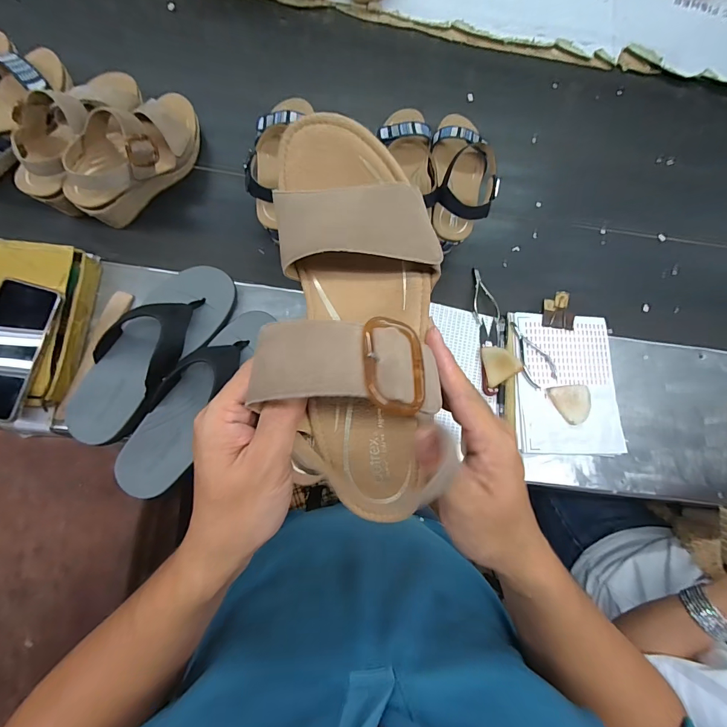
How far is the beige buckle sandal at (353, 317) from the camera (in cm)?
21.8
